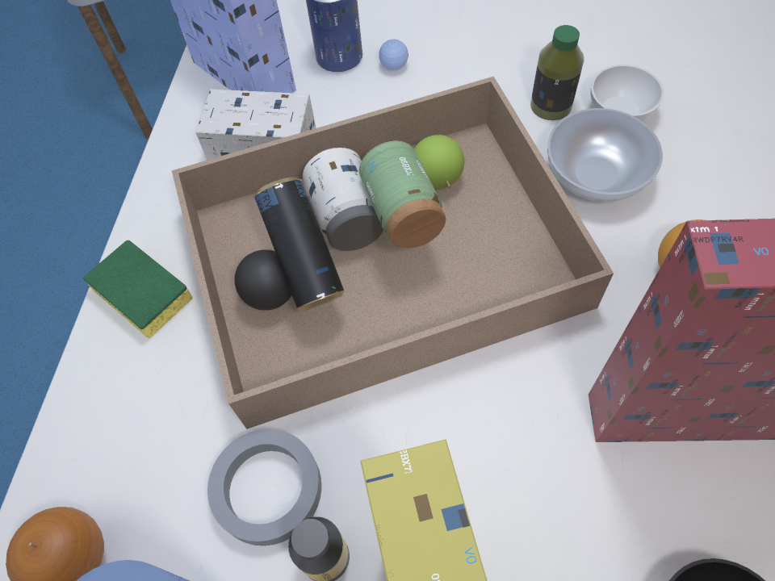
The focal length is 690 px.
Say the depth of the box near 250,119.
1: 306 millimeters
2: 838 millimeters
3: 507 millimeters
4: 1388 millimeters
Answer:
2
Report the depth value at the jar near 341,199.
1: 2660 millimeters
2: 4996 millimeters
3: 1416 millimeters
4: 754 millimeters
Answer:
4
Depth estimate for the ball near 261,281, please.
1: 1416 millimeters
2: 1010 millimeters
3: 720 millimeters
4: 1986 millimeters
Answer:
3
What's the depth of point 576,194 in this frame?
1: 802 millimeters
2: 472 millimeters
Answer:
1
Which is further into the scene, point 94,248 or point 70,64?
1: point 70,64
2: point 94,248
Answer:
1
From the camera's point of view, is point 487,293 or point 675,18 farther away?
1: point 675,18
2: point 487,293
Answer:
1
